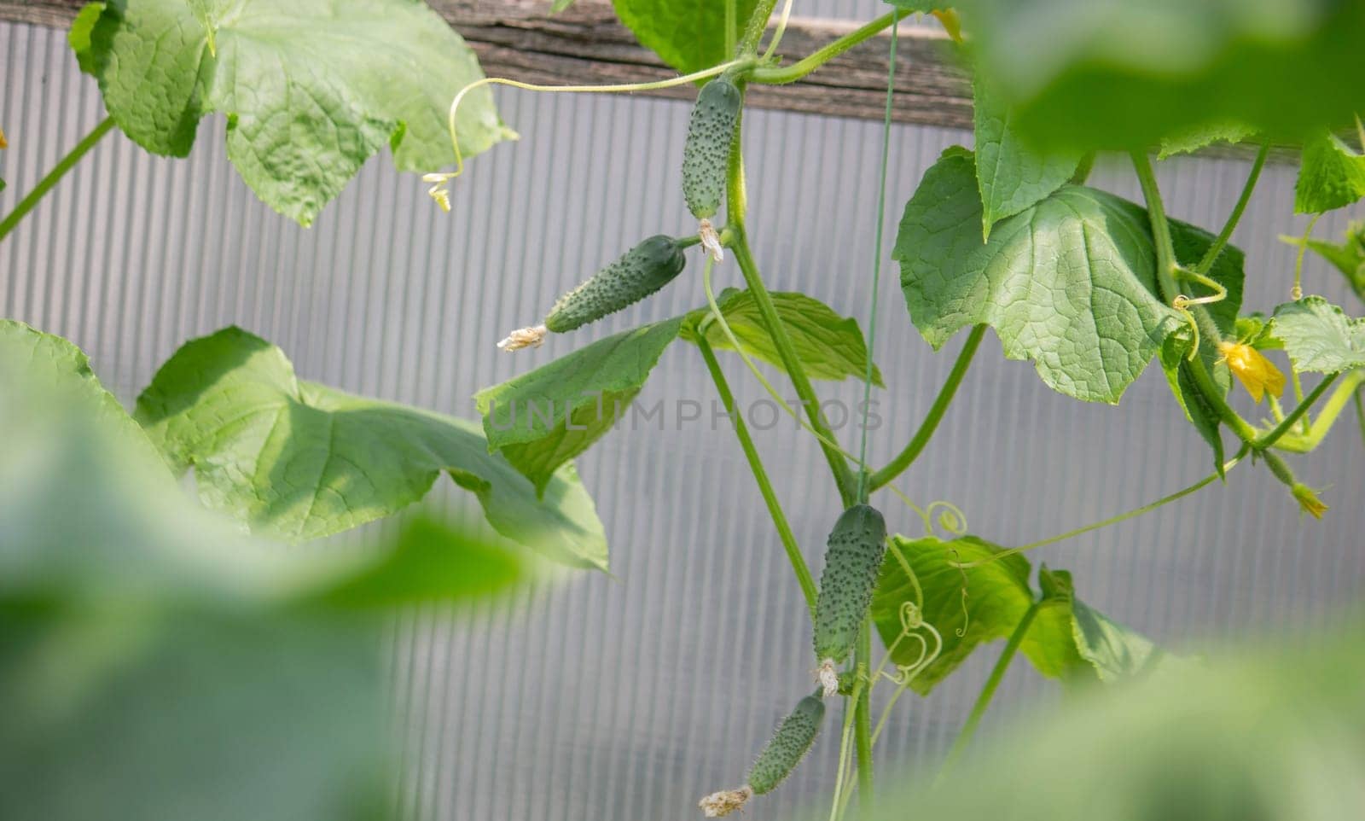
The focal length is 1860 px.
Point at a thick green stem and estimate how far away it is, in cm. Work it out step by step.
Pixel: (780, 329)
Edge pixels: (736, 130), (848, 504)
Apparent size = sqrt((848 - 736)^2 + (504 - 130)^2) = 390 px
Physical size: about 13.0 cm
Depth = focal length * physical size / apparent size = 1860 * 13.0 / 390 = 62.0 cm
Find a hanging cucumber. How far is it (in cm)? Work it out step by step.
Pixel: (846, 588)
Edge pixels: (825, 694), (866, 506)
Apparent size = sqrt((866 - 825)^2 + (694 - 506)^2) = 192 px
Physical size: about 5.8 cm
Depth = focal length * physical size / apparent size = 1860 * 5.8 / 192 = 56.2 cm
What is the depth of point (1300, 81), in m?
0.25
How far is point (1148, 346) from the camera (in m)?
0.58
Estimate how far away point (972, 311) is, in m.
0.59
